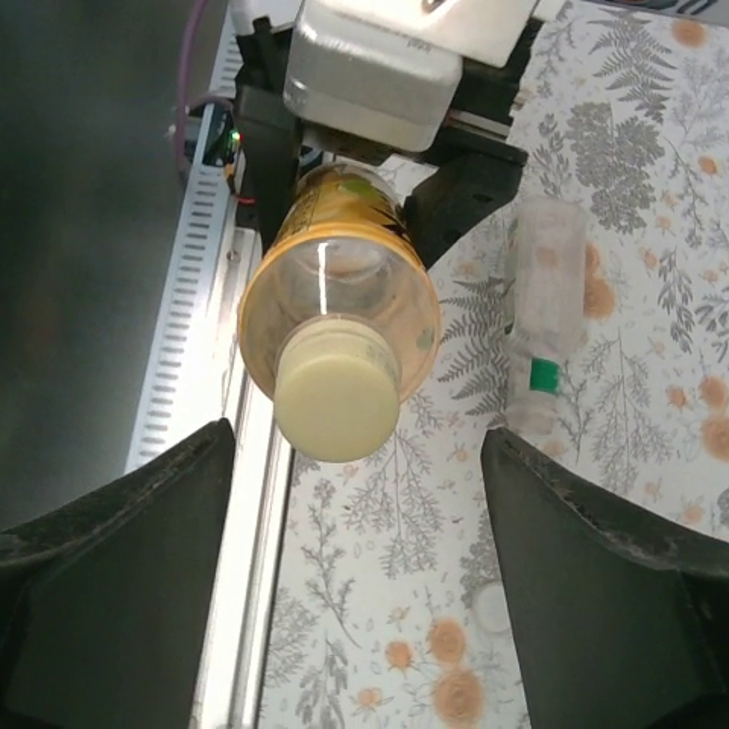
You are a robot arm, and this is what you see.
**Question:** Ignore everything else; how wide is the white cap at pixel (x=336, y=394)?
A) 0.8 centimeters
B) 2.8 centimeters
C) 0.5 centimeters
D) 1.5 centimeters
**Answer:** B) 2.8 centimeters

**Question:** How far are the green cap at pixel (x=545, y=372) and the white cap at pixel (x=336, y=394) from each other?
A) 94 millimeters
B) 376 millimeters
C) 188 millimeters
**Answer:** B) 376 millimeters

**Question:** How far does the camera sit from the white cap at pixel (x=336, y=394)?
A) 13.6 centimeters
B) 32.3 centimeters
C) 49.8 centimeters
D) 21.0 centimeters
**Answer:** A) 13.6 centimeters

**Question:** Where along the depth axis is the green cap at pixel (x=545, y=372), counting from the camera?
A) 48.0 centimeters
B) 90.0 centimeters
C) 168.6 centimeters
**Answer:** A) 48.0 centimeters

